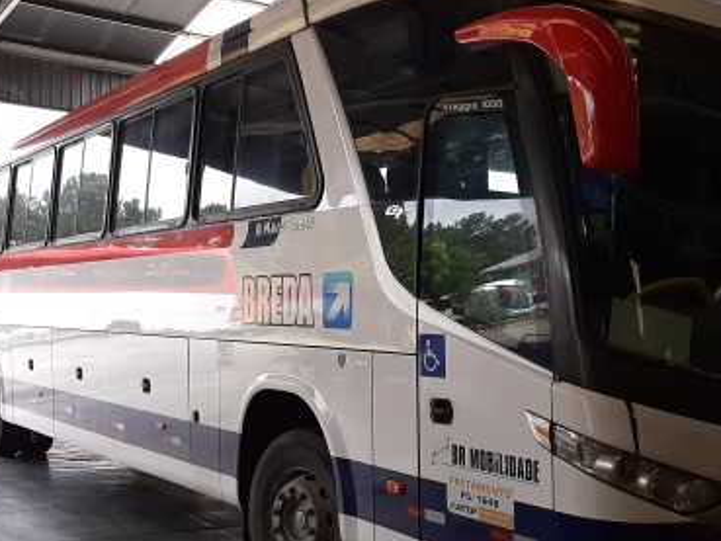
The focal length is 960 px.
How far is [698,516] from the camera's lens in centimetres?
326

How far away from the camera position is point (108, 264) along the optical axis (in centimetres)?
728

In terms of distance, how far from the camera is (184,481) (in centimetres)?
616

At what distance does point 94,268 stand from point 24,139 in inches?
107

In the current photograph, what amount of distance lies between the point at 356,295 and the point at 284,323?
702 millimetres

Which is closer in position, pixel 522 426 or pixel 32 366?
pixel 522 426

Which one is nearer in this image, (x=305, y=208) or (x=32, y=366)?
(x=305, y=208)

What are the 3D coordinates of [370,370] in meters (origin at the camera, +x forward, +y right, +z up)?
(4.36, 0.05, -0.46)

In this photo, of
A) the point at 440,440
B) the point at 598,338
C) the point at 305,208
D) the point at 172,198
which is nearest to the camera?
the point at 598,338

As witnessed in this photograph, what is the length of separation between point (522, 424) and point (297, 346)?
1.69 metres

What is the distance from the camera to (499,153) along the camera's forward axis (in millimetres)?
3770

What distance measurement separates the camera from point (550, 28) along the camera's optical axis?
10.8ft

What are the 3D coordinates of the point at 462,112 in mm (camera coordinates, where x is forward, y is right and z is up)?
(3976, 425, 659)

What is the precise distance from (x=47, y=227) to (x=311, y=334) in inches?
179

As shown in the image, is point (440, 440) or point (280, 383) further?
point (280, 383)

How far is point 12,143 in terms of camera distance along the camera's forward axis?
392 inches

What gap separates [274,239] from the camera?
5.16m

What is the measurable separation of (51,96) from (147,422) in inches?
522

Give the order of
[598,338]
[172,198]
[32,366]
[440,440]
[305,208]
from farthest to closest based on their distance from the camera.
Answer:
[32,366], [172,198], [305,208], [440,440], [598,338]

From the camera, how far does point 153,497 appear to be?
812cm

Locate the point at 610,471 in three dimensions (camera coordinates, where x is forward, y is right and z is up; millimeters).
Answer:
(3223, 862, -695)

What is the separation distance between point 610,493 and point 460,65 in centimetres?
186

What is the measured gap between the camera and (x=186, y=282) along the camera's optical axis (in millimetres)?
6099
